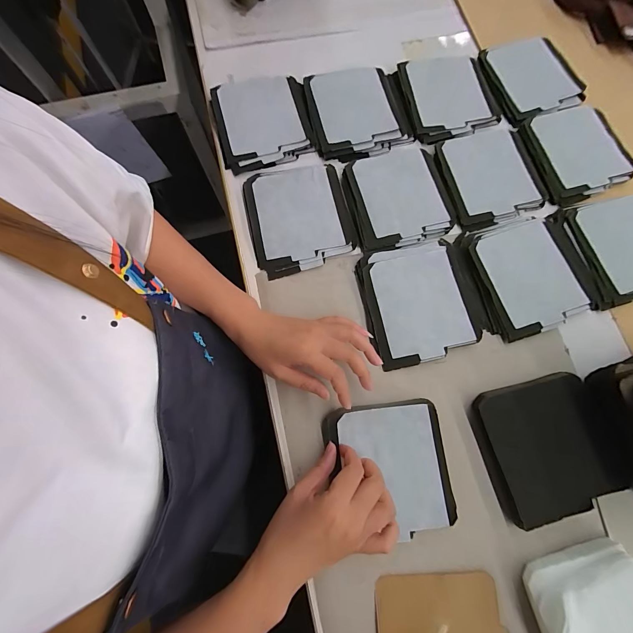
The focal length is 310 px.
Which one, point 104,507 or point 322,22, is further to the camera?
point 322,22

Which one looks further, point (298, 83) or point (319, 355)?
point (298, 83)

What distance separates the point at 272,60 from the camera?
487mm

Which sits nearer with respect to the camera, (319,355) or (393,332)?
(319,355)

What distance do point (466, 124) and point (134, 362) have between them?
0.537 m

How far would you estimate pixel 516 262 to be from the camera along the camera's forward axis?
16.00 inches

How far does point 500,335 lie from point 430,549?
0.846ft

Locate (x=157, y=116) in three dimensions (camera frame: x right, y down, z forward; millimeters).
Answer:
(-329, -415, 644)

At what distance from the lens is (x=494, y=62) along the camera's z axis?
0.488 meters

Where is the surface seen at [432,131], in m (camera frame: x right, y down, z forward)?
(0.173, -0.276, 0.463)

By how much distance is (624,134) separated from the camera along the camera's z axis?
45.6cm

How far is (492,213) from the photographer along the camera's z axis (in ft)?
1.400

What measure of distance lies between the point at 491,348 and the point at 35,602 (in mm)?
443

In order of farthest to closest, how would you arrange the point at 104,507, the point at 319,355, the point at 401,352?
the point at 401,352, the point at 319,355, the point at 104,507

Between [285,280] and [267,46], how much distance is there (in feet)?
1.309

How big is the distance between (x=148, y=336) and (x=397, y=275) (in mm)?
296

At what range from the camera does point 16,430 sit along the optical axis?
0.535 feet

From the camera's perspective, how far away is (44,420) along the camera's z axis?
17.4 centimetres

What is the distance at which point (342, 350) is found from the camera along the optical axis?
336mm

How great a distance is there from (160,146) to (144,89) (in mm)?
116

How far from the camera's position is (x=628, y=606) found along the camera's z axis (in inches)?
11.72

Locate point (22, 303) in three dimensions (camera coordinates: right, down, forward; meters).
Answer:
(-0.161, -0.007, 0.170)

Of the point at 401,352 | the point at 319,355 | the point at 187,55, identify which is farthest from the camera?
the point at 187,55
